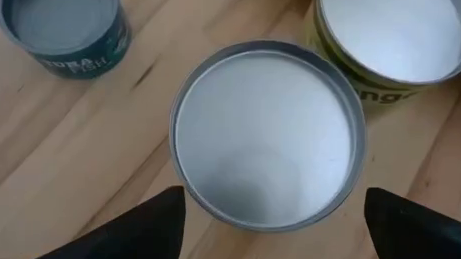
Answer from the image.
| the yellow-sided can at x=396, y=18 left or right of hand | right |
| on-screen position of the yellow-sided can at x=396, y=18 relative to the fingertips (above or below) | above |
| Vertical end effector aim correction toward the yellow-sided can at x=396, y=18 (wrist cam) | up |
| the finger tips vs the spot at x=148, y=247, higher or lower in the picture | higher |
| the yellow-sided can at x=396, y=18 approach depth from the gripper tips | 77 mm |
